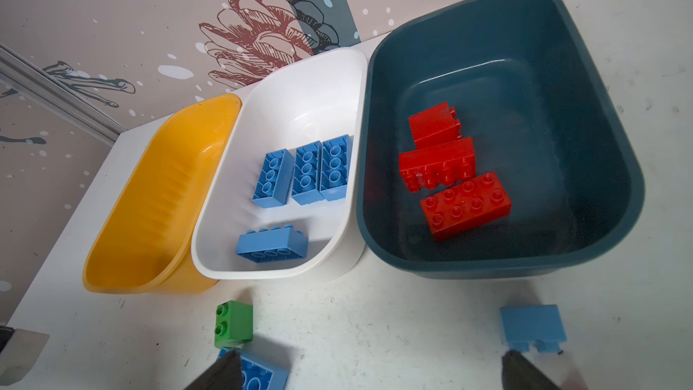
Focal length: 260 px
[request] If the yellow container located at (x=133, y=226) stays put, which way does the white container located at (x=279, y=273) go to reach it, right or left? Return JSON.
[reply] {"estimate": "left"}
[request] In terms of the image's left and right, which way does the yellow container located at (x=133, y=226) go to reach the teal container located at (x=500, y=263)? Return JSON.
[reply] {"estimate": "right"}
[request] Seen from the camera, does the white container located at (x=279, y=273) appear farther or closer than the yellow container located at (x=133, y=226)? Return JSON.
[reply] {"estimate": "closer"}
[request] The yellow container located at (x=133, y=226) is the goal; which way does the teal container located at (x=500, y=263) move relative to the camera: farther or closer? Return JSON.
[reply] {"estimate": "farther"}
